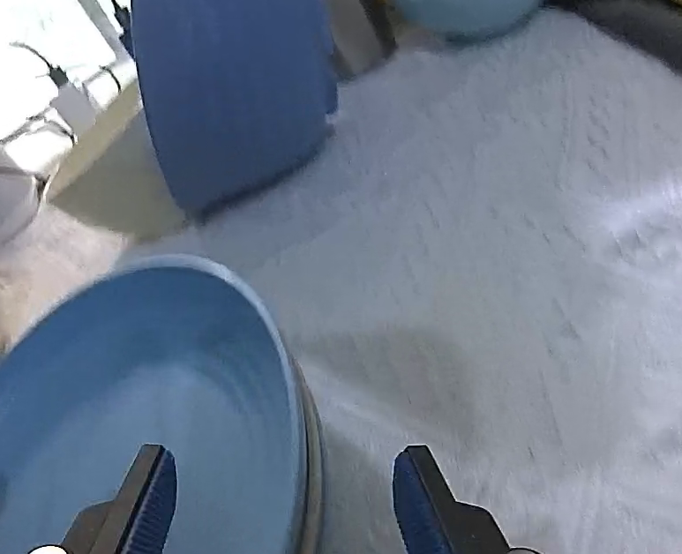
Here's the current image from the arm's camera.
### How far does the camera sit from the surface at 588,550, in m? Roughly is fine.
0.12 m

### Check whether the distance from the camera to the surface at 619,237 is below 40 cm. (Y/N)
Y

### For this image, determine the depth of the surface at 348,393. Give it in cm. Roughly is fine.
18 cm

